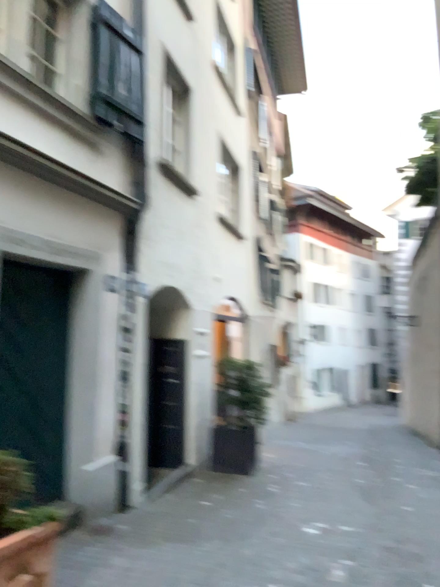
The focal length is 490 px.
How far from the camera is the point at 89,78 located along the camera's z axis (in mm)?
4367

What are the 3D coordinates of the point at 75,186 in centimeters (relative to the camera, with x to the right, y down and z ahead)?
(-116, -82, 399)

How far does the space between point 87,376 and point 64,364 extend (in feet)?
0.73

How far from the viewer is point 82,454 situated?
4.28 m

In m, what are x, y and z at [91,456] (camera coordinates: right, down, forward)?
(-1.13, 1.49, 4.35)

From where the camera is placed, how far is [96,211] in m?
4.38

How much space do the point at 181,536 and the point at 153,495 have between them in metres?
0.99

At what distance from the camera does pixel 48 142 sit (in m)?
3.76

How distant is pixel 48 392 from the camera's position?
3.98 metres

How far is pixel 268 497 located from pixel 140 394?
1659 mm

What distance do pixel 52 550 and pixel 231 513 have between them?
2.23 metres

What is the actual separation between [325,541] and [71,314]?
282cm

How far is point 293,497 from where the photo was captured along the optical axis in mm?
4938

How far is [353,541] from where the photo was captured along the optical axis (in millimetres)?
3953

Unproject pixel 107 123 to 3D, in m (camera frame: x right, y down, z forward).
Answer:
(-1.02, -1.49, 4.50)

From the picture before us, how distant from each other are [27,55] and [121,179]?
1287mm

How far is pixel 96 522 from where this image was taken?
13.7 ft

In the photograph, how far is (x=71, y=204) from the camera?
4.03 m
